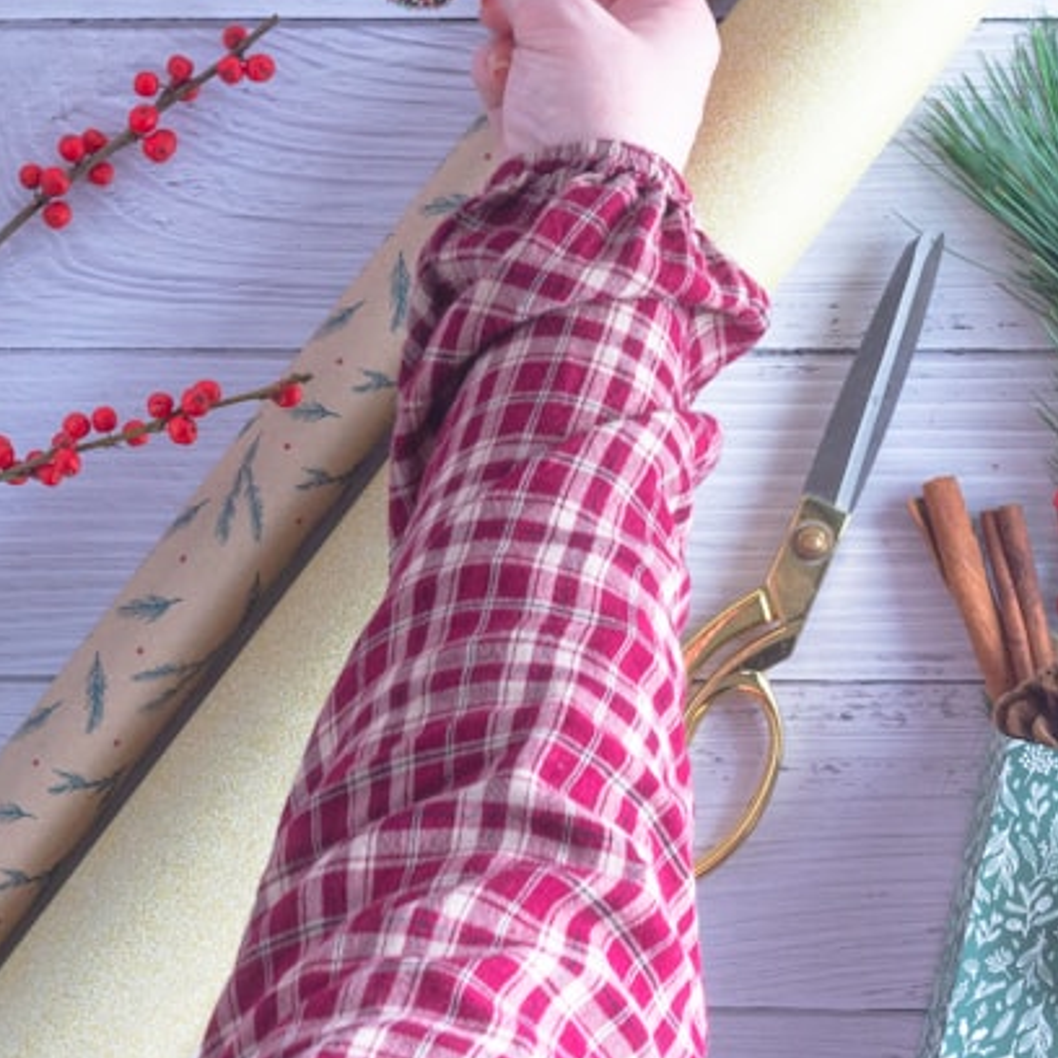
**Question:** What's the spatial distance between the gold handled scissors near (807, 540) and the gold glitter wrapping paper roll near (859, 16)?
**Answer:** 16.6 centimetres

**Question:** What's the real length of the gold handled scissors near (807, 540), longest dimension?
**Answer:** 21.7 centimetres

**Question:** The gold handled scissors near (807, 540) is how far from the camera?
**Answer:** 90.8 centimetres

